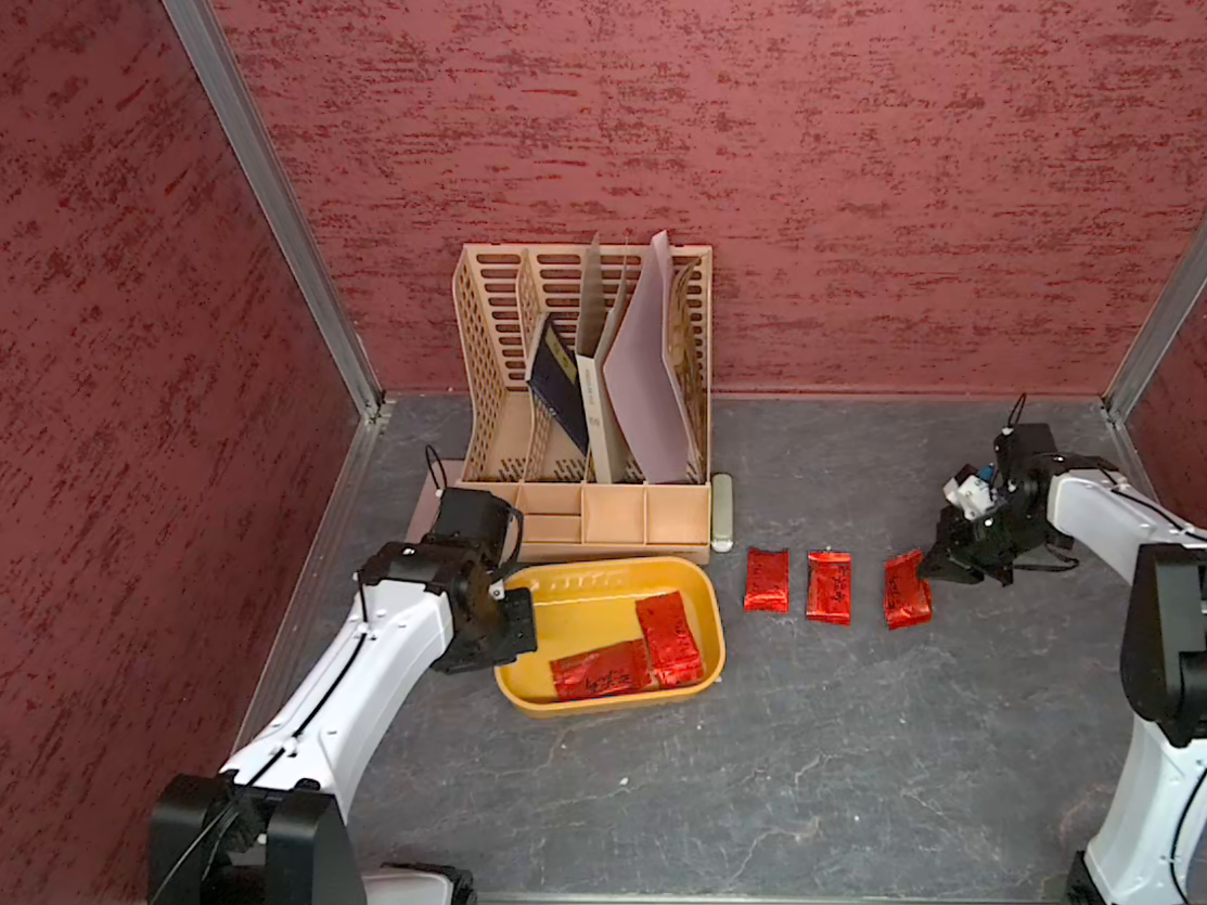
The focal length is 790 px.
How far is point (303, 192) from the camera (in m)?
0.999
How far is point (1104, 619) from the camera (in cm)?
100.2
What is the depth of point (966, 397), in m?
1.275
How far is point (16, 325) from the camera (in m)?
0.633
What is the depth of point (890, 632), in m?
0.974
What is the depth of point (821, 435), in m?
1.199
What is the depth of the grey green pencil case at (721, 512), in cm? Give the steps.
Endpoints: (721, 472), (721, 552)
True span ~ 11.1 cm
Span in the image = 552 - 472 = 80 px
Depth = focal length * true span / span in the image = 790 * 11.1 / 80 = 109.6 cm
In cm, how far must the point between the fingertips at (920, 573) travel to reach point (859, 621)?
9.7
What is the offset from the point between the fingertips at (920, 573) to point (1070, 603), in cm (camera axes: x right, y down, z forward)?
20.3, 4.2, 3.1
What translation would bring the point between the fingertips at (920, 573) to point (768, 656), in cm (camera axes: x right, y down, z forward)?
-19.2, 9.8, -2.3
